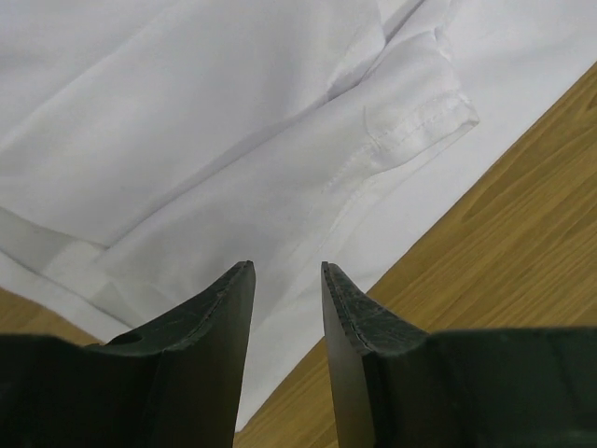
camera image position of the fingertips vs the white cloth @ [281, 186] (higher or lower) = lower
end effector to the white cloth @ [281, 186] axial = 3.6 cm
